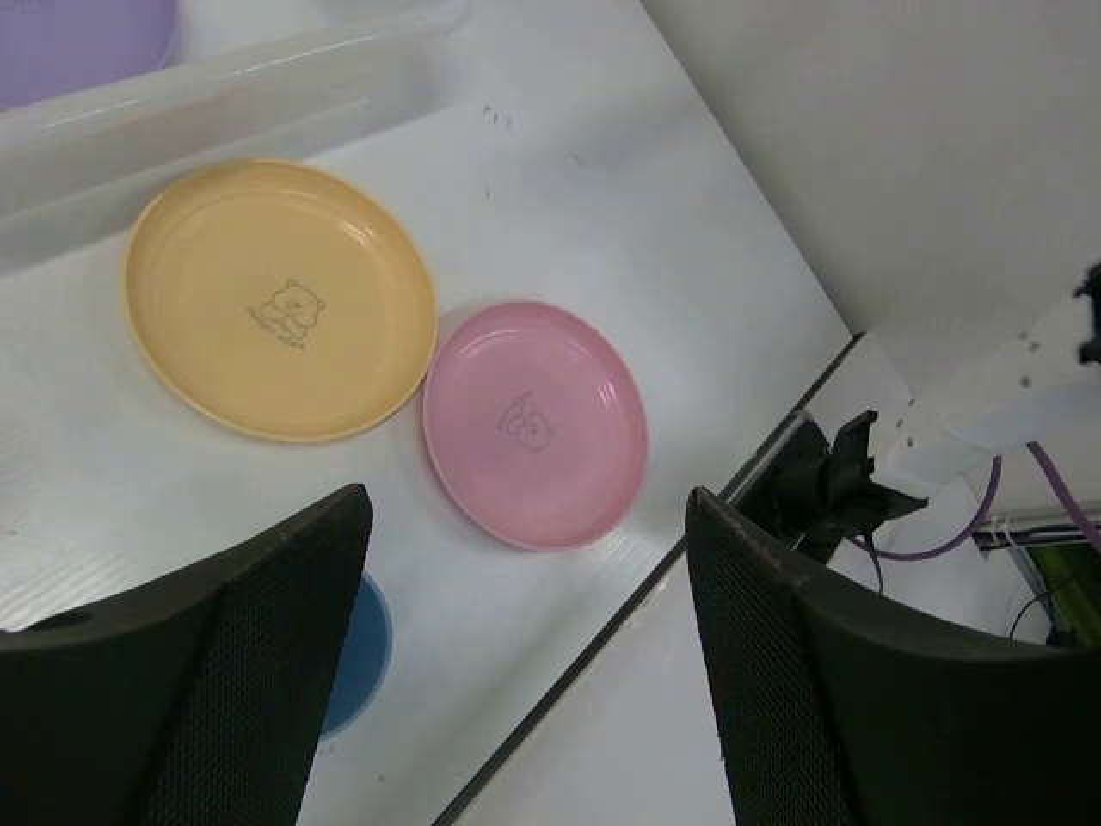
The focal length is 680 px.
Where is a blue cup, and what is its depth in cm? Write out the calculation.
Position in the image: (365, 654)
Edge pixels: (348, 724), (380, 594)
Apparent size = √((380 − 348)² + (724 − 594)²) = 134 px
Physical size ≈ 5.8 cm
Depth = focal length × physical size / apparent size = 680 × 5.8 / 134 = 29.4 cm
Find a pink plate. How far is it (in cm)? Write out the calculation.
Position in the image: (534, 403)
Edge pixels: (535, 303), (535, 548)
Apparent size = 548 − 303 = 245 px
Physical size ≈ 19.7 cm
Depth = focal length × physical size / apparent size = 680 × 19.7 / 245 = 54.7 cm
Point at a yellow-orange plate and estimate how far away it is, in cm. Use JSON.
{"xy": [281, 296], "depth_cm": 45.8}
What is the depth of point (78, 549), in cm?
36.5
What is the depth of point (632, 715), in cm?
51.3
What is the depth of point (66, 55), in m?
0.422
